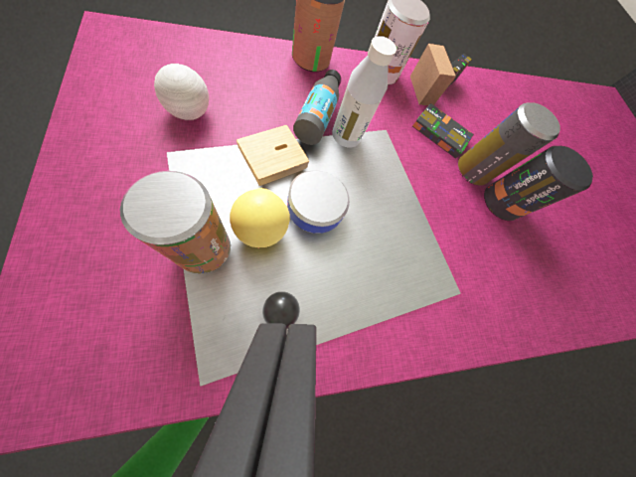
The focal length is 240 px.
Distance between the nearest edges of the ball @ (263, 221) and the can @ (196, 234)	0.6 cm
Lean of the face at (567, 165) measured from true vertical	90°
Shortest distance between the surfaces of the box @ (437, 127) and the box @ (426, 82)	1.2 cm
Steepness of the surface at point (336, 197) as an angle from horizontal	0°
